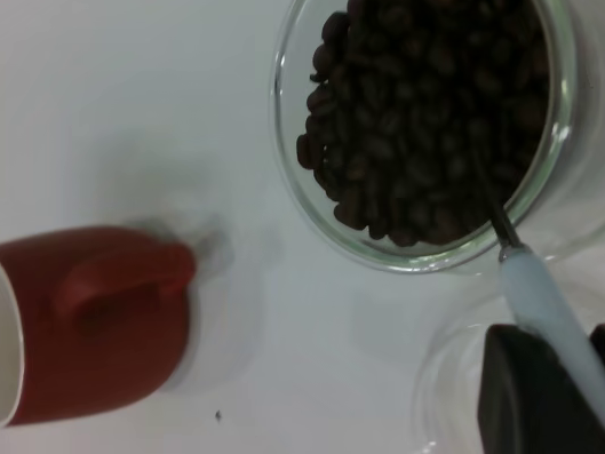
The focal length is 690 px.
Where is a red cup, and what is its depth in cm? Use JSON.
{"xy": [74, 317], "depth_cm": 30.3}
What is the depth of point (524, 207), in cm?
15.2
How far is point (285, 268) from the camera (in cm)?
30.6
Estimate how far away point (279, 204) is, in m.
0.307
